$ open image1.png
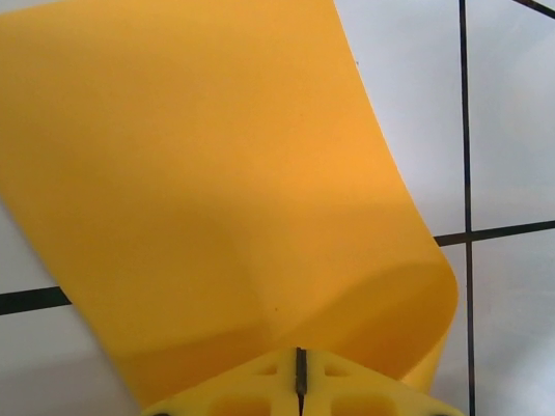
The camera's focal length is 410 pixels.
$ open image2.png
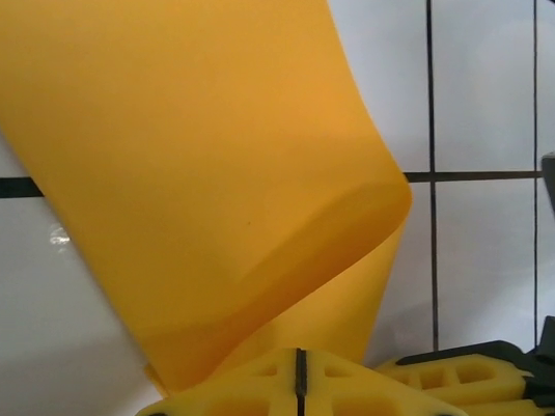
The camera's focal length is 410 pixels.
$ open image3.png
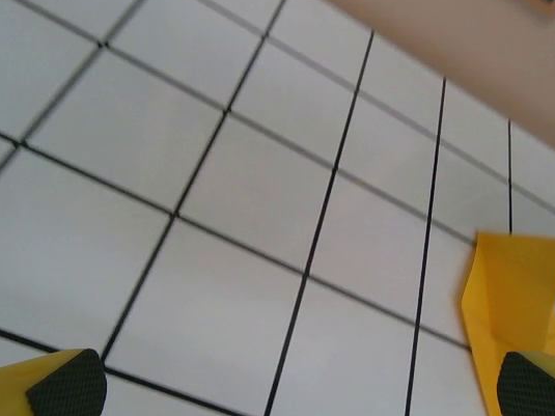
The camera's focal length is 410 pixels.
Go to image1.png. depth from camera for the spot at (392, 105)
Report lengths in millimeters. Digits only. 133
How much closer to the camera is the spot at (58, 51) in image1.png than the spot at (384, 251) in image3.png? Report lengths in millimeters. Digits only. 244
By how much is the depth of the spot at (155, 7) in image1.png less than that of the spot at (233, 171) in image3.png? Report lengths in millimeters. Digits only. 211
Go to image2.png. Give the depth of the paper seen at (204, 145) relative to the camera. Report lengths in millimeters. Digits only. 105
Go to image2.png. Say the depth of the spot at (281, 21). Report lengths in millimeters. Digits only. 118
